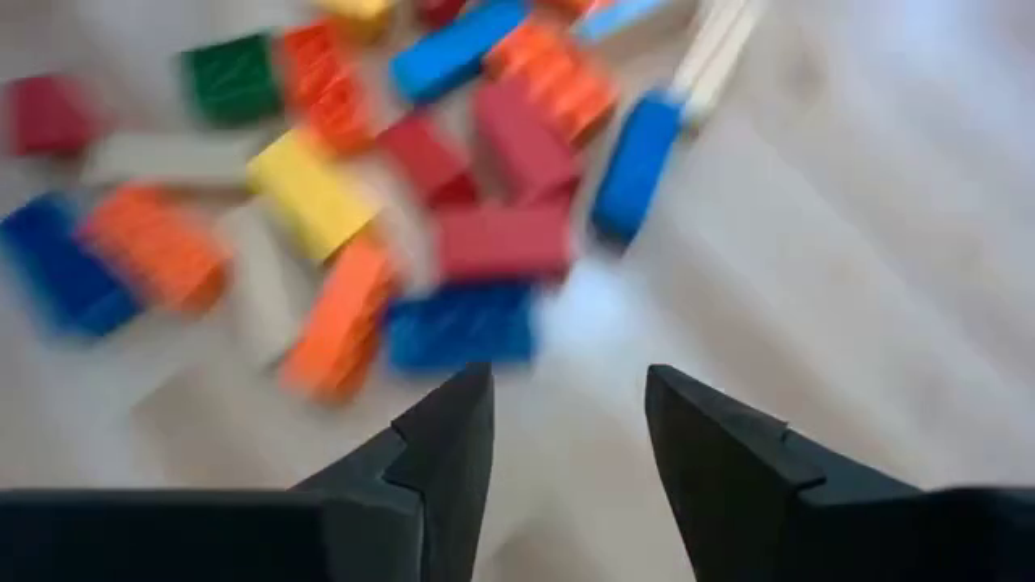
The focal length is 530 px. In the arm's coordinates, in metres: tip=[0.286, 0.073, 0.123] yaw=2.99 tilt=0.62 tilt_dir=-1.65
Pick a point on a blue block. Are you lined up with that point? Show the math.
Blue block: at (81, 293)
Going straight down, the gripper lands at: (564, 411)
Error right in the image: about -0.211 m
Error up in the image: about 0.048 m
Image right, in the arm's axes = (cos(yaw), sin(yaw)) = (cos(2.99), sin(2.99)) = (-0.989, 0.151)
Image up, in the arm's axes = (-sin(yaw), cos(yaw)) = (-0.151, -0.989)
Move = error right * image right + error up * image up = -0.211 * (-0.989, 0.151) + 0.048 * (-0.151, -0.989) = (0.201, -0.079) m
Target = tip + move = (0.286, 0.073) + (0.201, -0.079) = (0.487, -0.006) m
Distance to move = sqrt(0.201^2 + (-0.079)^2) = 0.216 m
Lined up (within 0.02 m)? 0.216 >= 0.02, so no
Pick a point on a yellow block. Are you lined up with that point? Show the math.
Yellow block: at (325, 207)
Going straight down, the gripper lands at: (564, 411)
Error right in the image: about -0.103 m
Error up in the image: about 0.084 m
Image right, in the arm's axes = (cos(yaw), sin(yaw)) = (cos(2.99), sin(2.99)) = (-0.989, 0.151)
Image up, in the arm's axes = (-sin(yaw), cos(yaw)) = (-0.151, -0.989)
Move = error right * image right + error up * image up = -0.103 * (-0.989, 0.151) + 0.084 * (-0.151, -0.989) = (0.089, -0.099) m
Target = tip + move = (0.286, 0.073) + (0.089, -0.099) = (0.375, -0.026) m
Distance to move = sqrt(0.089^2 + (-0.099)^2) = 0.133 m
Lined up (within 0.02 m)? 0.133 >= 0.02, so no
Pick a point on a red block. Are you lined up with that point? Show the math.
Red block: at (437, 168)
Going straight down, the gripper lands at: (564, 411)
Error right in the image: about -0.057 m
Error up in the image: about 0.108 m
Image right, in the arm's axes = (cos(yaw), sin(yaw)) = (cos(2.99), sin(2.99)) = (-0.989, 0.151)
Image up, in the arm's axes = (-sin(yaw), cos(yaw)) = (-0.151, -0.989)
Move = error right * image right + error up * image up = -0.057 * (-0.989, 0.151) + 0.108 * (-0.151, -0.989) = (0.040, -0.115) m
Target = tip + move = (0.286, 0.073) + (0.040, -0.115) = (0.326, -0.042) m
Distance to move = sqrt(0.040^2 + (-0.115)^2) = 0.122 m
Lined up (within 0.02 m)? 0.122 >= 0.02, so no
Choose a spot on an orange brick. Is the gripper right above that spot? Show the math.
Orange brick: at (146, 235)
Going straight down, the gripper lands at: (564, 411)
Error right in the image: about -0.188 m
Error up in the image: about 0.076 m
Image right, in the arm's axes = (cos(yaw), sin(yaw)) = (cos(2.99), sin(2.99)) = (-0.989, 0.151)
Image up, in the arm's axes = (-sin(yaw), cos(yaw)) = (-0.151, -0.989)
Move = error right * image right + error up * image up = -0.188 * (-0.989, 0.151) + 0.076 * (-0.151, -0.989) = (0.174, -0.104) m
Target = tip + move = (0.286, 0.073) + (0.174, -0.104) = (0.460, -0.031) m
Distance to move = sqrt(0.174^2 + (-0.104)^2) = 0.203 m
Lined up (within 0.02 m)? 0.203 >= 0.02, so no
